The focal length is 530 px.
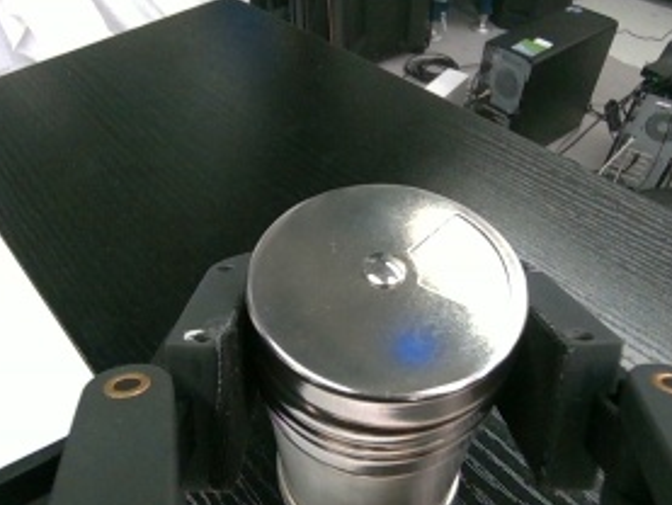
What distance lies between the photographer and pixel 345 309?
0.204 ft

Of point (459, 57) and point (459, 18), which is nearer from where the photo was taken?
point (459, 57)

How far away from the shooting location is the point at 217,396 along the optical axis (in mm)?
70

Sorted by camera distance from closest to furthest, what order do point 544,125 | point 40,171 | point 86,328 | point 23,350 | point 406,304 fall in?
point 406,304 < point 86,328 < point 40,171 < point 23,350 < point 544,125

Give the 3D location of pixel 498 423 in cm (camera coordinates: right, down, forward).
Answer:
(4.5, 4.7, 14.6)

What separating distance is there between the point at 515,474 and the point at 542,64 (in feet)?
4.889

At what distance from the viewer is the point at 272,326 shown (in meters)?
0.061

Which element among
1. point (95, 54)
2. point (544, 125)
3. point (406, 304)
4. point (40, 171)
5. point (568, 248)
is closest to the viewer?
point (406, 304)

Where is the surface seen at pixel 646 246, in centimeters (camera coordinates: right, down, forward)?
(11.4, -0.2, 19.6)

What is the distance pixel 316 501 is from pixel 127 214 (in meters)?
0.159

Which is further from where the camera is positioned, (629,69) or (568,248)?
(629,69)

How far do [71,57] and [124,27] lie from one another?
1615 mm

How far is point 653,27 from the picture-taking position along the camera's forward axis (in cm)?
229.9

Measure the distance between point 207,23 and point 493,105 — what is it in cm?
137.8

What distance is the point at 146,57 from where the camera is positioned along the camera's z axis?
300 millimetres

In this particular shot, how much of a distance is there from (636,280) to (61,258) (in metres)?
0.206

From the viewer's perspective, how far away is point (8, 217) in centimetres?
20.8

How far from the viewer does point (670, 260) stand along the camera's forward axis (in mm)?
192

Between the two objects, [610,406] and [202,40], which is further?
[202,40]

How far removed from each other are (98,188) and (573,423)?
0.671 feet

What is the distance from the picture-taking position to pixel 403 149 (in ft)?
0.774

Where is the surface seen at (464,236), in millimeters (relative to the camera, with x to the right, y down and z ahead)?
(17, -2, 72)

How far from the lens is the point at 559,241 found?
7.76 inches
